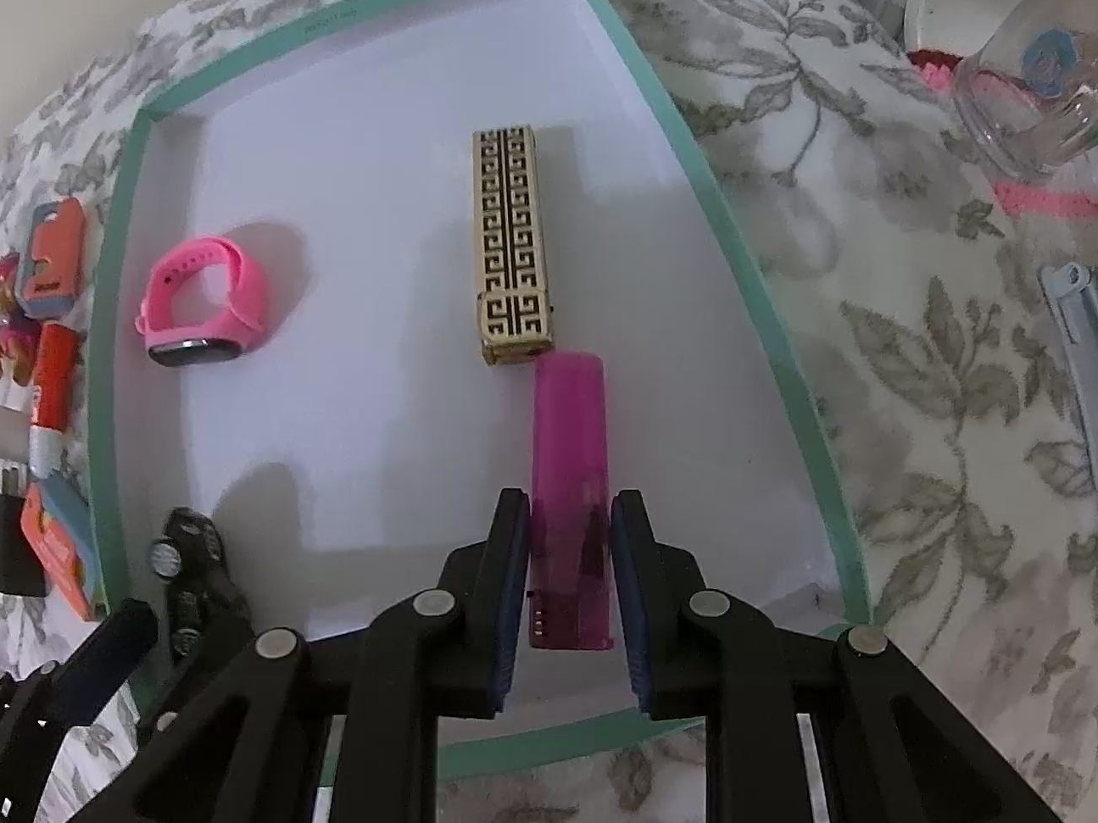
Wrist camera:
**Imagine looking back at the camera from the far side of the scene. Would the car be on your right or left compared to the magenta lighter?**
right

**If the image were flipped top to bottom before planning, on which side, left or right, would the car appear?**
left

